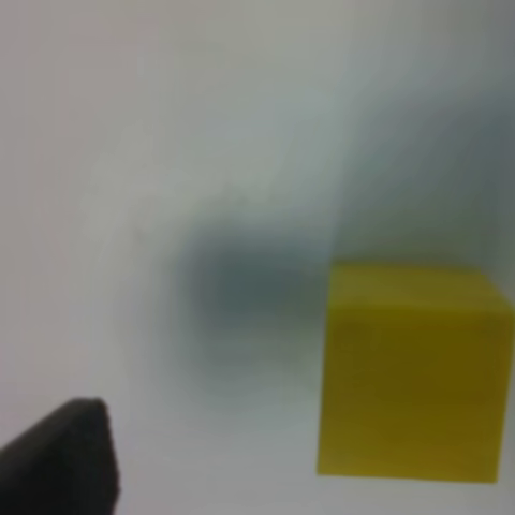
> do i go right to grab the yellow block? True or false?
True
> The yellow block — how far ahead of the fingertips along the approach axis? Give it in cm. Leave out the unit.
1.2
